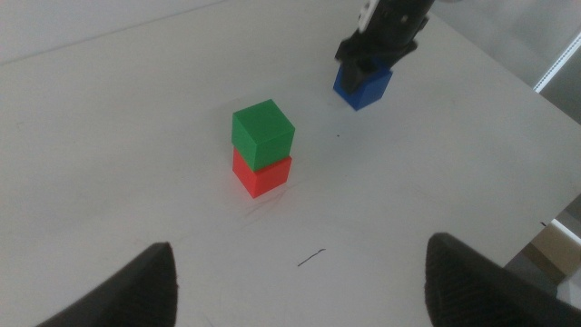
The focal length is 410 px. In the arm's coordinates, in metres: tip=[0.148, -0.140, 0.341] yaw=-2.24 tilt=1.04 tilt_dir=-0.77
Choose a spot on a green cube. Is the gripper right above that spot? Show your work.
Green cube: at (263, 130)
Going straight down, the gripper lands: below the picture
Gap right in the picture ≈ 0.004 m
Gap up in the picture ≈ 0.250 m
Picture right, in the arm's axes = (cos(yaw), sin(yaw)) = (cos(-2.24), sin(-2.24)) = (-0.620, -0.784)
Picture up, in the arm's axes = (-sin(yaw), cos(yaw)) = (0.784, -0.620)
Move = gap right × picture right + gap up × picture up = 0.004 × (-0.620, -0.784) + 0.250 × (0.784, -0.620) = (0.194, -0.158) m
New position = tip + move = (0.148, -0.140) + (0.194, -0.158) = (0.342, -0.298) m
Length of the move = √(0.194² + (-0.158)²) = 0.250 m
Lined up (within 0.02 m)? 0.250 ≥ 0.02, so no
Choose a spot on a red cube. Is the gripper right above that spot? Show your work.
Red cube: at (263, 180)
Going straight down, the gripper lands: below the picture
Gap right in the picture ≈ 0.011 m
Gap up in the picture ≈ 0.242 m
Picture right, in the arm's axes = (cos(yaw), sin(yaw)) = (cos(-2.24), sin(-2.24)) = (-0.620, -0.784)
Picture up, in the arm's axes = (-sin(yaw), cos(yaw)) = (0.784, -0.620)
Move = gap right × picture right + gap up × picture up = 0.011 × (-0.620, -0.784) + 0.242 × (0.784, -0.620) = (0.183, -0.159) m
New position = tip + move = (0.148, -0.140) + (0.183, -0.159) = (0.331, -0.299) m
Length of the move = √(0.183² + (-0.159)²) = 0.242 m
Lined up (within 0.02 m)? 0.242 ≥ 0.02, so no
